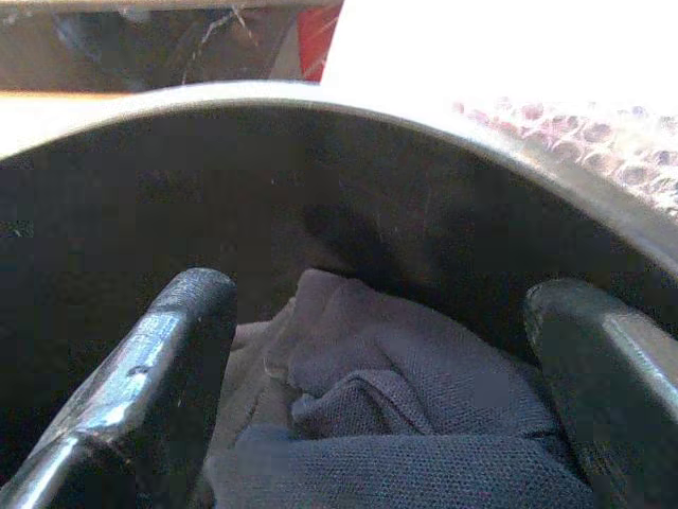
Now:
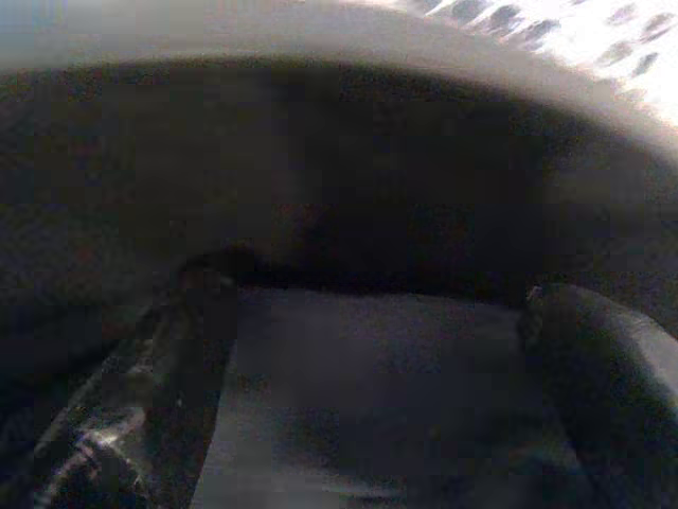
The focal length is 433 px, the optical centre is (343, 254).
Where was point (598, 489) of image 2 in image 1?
on the gripper
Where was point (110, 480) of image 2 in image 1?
on the gripper
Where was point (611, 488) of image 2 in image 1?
on the gripper
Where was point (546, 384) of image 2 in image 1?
on the gripper
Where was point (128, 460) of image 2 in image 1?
on the gripper
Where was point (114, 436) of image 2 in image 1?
on the gripper
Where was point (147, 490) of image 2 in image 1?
on the gripper
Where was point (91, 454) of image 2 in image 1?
on the gripper
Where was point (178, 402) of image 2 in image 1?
on the gripper
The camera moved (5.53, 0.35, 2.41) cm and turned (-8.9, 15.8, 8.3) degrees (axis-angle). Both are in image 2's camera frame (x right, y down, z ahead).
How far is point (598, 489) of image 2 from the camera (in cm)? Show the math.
Same point in image 1: it moves with the camera, so can't triangulate
Estimated depth ≈ 6.9 cm
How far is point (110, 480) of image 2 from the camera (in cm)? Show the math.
Same point in image 1: it moves with the camera, so can't triangulate
Estimated depth ≈ 5.6 cm
